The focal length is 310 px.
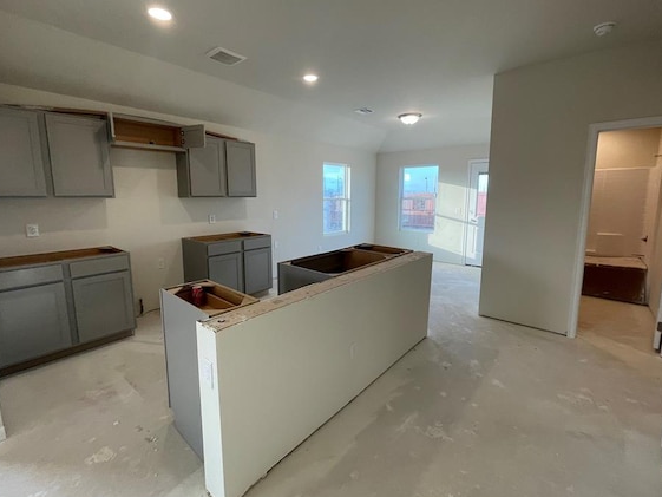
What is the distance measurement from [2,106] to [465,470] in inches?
163

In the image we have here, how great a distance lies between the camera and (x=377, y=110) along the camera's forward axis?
15.5 ft

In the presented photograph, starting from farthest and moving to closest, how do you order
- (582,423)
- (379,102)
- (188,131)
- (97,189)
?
(379,102), (188,131), (97,189), (582,423)

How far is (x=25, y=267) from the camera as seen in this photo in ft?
8.00

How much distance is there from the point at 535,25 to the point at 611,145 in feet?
11.7

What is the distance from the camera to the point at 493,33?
7.91ft

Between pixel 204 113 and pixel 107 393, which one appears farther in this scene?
pixel 204 113

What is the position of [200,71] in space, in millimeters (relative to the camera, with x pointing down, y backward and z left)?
(-1903, -3208, 1404)

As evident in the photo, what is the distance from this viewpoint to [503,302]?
3639 millimetres

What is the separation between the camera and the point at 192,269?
399 cm

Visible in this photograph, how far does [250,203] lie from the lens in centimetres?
489

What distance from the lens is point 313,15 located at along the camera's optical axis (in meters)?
2.16

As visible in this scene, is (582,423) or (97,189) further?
(97,189)

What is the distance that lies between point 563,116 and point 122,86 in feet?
14.6

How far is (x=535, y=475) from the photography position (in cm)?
171

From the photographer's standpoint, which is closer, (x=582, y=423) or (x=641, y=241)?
(x=582, y=423)

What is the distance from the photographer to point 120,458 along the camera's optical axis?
5.87ft

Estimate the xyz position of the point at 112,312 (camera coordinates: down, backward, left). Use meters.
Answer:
(0.60, -2.97, 2.10)

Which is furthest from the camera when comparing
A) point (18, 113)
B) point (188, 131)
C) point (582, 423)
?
point (188, 131)

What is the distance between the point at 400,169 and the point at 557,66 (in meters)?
4.22

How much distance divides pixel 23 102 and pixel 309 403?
11.8 feet

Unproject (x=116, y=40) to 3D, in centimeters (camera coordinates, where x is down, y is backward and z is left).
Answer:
(-177, -253, 182)

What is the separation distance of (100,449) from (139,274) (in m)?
2.26
